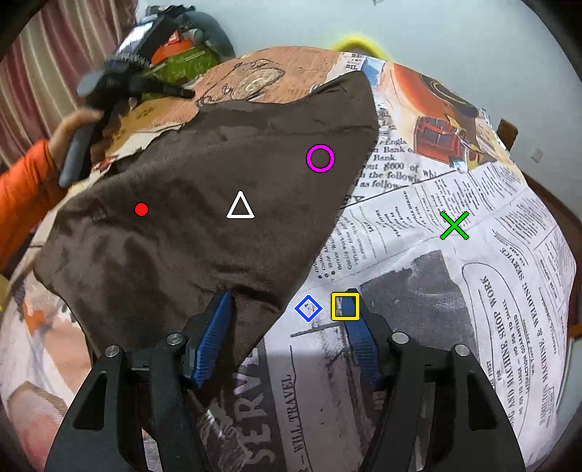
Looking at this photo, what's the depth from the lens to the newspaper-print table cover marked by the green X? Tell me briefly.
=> 11.2 centimeters from the camera.
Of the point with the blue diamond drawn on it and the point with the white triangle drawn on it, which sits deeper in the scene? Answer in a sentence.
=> The point with the white triangle drawn on it is farther.
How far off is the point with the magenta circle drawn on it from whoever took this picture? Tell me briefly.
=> Looks like 15.0 centimeters.
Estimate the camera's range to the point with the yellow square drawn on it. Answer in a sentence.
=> It's 10.2 centimeters away.
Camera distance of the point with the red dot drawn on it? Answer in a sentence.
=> That's 14.0 centimeters.
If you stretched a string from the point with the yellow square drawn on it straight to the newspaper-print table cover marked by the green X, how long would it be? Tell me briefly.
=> roughly 9.0 centimeters
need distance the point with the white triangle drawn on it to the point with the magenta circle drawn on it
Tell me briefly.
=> Roughly 6.5 centimeters.
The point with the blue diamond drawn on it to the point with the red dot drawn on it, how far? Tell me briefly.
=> Around 13.3 centimeters.
